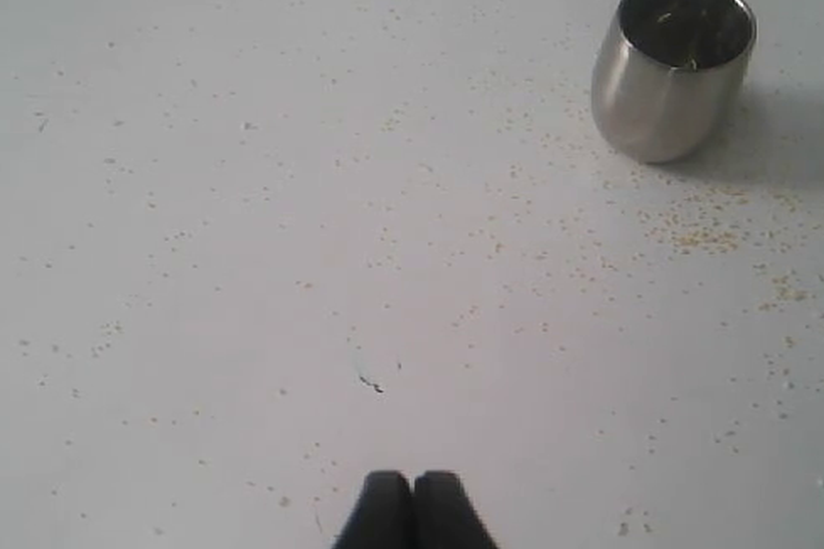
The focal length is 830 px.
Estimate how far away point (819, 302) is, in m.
0.415
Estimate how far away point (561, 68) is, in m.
0.497
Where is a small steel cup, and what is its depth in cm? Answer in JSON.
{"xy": [668, 74], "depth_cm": 39.4}
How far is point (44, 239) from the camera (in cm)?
44.7
